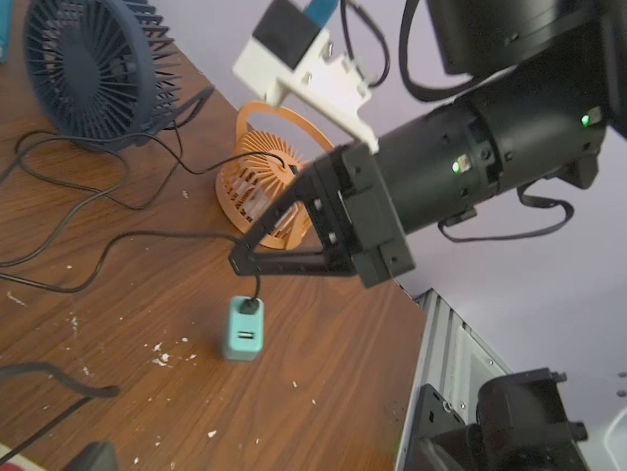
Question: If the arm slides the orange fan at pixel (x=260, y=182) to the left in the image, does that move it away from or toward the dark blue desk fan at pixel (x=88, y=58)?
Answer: toward

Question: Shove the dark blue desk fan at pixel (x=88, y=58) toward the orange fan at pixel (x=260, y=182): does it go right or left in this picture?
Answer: right

